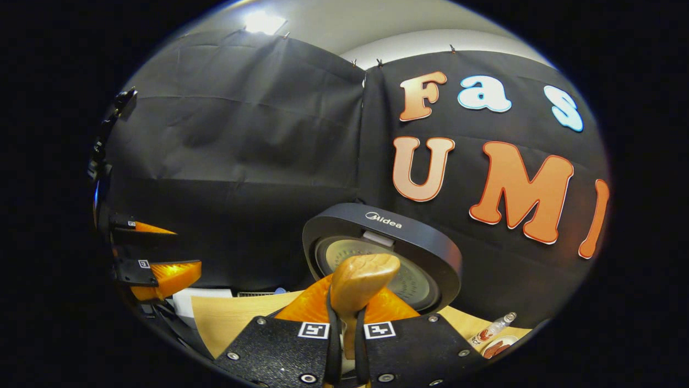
What's the spatial distance between point (392, 211) and point (287, 322) in cm?
Answer:
86.7 centimeters
How much distance separates the camera from point (303, 213) in cm?
Answer:
87.4 centimeters
What distance is point (277, 163) from the camera at in cm?
Answer:
76.0 centimeters
